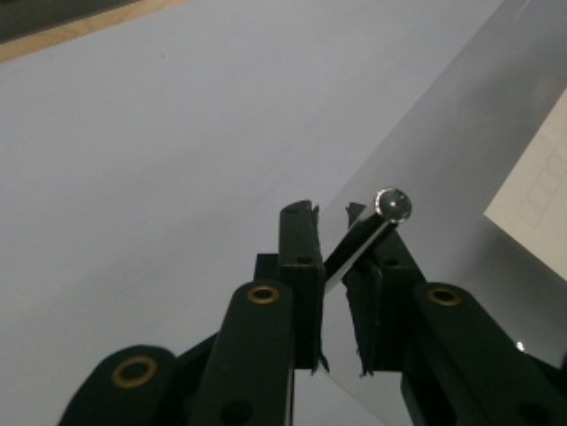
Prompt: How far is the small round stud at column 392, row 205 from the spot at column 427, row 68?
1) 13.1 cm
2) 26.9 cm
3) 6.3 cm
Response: 2) 26.9 cm

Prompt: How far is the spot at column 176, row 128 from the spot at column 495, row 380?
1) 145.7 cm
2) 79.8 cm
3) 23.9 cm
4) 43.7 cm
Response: 3) 23.9 cm

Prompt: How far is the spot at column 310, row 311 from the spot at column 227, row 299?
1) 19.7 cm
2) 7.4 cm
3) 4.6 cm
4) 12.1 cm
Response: 4) 12.1 cm

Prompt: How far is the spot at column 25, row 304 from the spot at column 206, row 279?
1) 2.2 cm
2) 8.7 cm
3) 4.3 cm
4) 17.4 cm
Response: 2) 8.7 cm

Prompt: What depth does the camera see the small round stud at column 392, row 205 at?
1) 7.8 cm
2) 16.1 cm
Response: 1) 7.8 cm

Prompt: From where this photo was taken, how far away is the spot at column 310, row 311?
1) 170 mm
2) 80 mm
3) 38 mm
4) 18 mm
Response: 2) 80 mm

